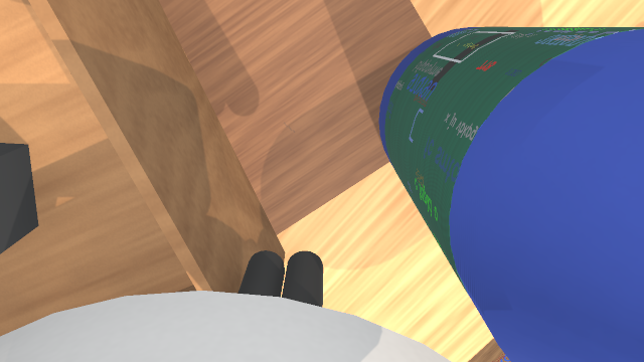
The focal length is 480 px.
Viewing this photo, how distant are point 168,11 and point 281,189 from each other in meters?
0.073

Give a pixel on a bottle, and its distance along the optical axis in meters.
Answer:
(531, 180), 0.064 meters

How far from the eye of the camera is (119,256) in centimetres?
18.5

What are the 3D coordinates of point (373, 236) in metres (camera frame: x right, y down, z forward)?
(0.020, 0.022, 0.189)

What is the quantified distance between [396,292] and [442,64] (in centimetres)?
10.5

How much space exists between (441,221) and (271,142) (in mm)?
95

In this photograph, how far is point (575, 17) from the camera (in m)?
0.165

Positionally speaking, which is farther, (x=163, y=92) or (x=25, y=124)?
(x=25, y=124)

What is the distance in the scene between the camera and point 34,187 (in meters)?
0.176

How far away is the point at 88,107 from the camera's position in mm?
167

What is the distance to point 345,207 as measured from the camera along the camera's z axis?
0.185m

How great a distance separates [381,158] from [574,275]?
12.2 cm

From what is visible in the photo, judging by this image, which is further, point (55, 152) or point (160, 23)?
point (55, 152)

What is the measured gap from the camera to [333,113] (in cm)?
17.3

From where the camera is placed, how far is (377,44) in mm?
166

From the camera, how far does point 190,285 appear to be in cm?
18.9

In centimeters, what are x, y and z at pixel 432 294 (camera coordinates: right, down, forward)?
(4.5, 4.6, 19.7)

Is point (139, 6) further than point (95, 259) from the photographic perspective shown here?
No
